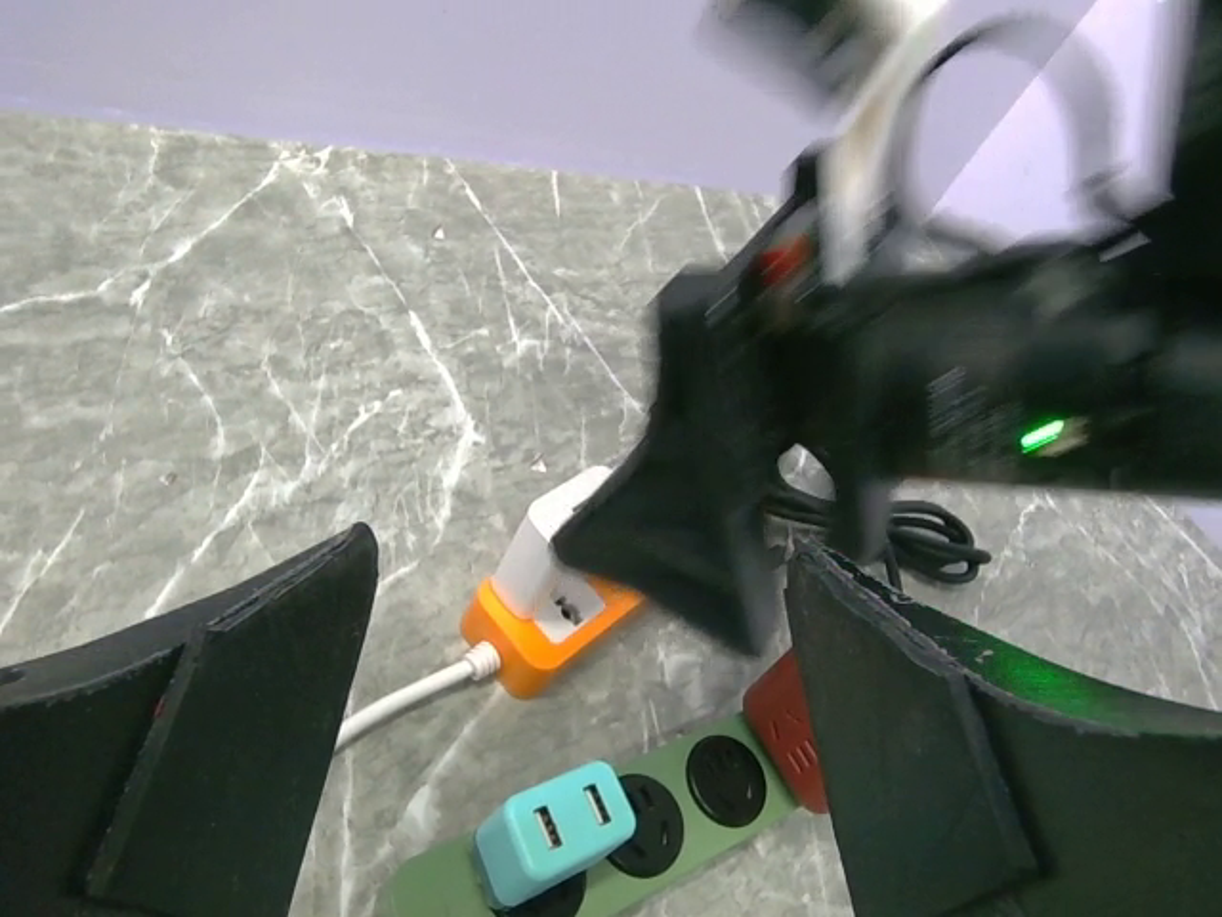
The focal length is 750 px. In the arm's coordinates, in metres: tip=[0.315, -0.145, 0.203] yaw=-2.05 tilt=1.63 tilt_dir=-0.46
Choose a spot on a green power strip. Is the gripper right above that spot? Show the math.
Green power strip: pixel (434, 883)
Going straight down, the gripper lands at: (408, 829)
Offset right in the image ≈ 0.008 m
Offset up in the image ≈ -0.024 m
Image right, in the arm's axes = (cos(yaw), sin(yaw)) = (cos(-2.05), sin(-2.05)) = (-0.461, -0.887)
Image up, in the arm's axes = (-sin(yaw), cos(yaw)) = (0.887, -0.461)
Move = offset right × image right + offset up × image up = 0.008 × (-0.461, -0.887) + (-0.024) × (0.887, -0.461) = (-0.025, 0.004) m
Target = tip + move = (0.315, -0.145) + (-0.025, 0.004) = (0.290, -0.141) m
Length of the move = √((-0.025)² + 0.004²) = 0.025 m
Lined up (within 0.02 m)? 0.025 ≥ 0.02, so no
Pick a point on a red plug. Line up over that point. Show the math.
Red plug: pixel (774, 702)
Going straight down, the gripper lands at: (408, 829)
Offset right in the image ≈ 0.129 m
Offset up in the image ≈ 0.049 m
Image right, in the arm's axes = (cos(yaw), sin(yaw)) = (cos(-2.05), sin(-2.05)) = (-0.461, -0.887)
Image up, in the arm's axes = (-sin(yaw), cos(yaw)) = (0.887, -0.461)
Move = offset right × image right + offset up × image up = 0.129 × (-0.461, -0.887) + 0.049 × (0.887, -0.461) = (-0.016, -0.137) m
Target = tip + move = (0.315, -0.145) + (-0.016, -0.137) = (0.299, -0.282) m
Length of the move = √((-0.016)² + (-0.137)²) = 0.138 m
Already lined up (within 0.02 m)? 0.138 ≥ 0.02, so no
